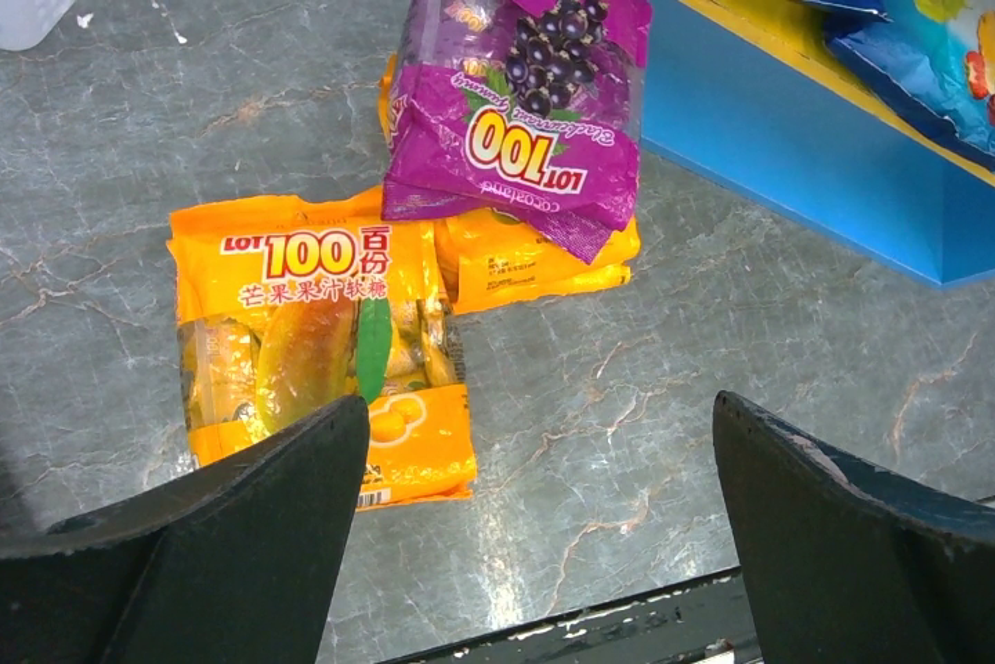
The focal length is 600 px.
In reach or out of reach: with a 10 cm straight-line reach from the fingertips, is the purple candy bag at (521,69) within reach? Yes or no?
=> No.
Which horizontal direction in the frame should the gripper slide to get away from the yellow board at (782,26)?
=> Left.
